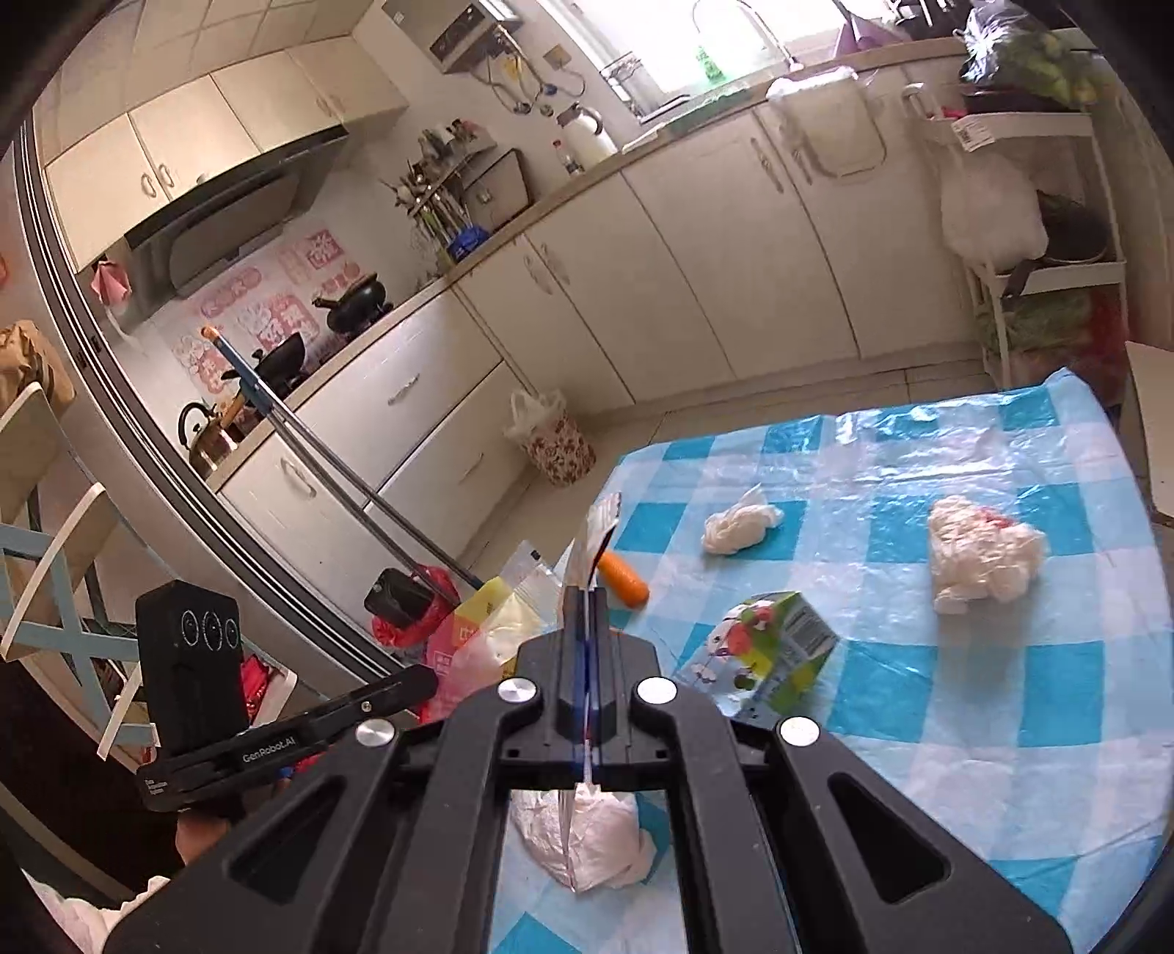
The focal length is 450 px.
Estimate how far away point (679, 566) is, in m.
0.346
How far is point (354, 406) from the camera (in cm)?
115.1
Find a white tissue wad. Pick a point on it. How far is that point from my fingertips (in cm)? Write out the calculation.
Where the fingertips would meet: pixel (591, 616), depth ≈ 12.9 cm
White tissue wad: pixel (743, 525), depth ≈ 31.7 cm
Forward = object depth - fingertip depth = 31.7 - 12.9 = 18.8 cm
Right of the fingertips ≈ 11.3 cm
Down from the fingertips ≈ -1.3 cm
Straight-line distance = sqrt(forward^2 + right^2 + down^2) = sqrt(18.8^2 + 11.3^2 + (-1.3)^2) = 22.0 cm
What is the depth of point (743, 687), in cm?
19.3
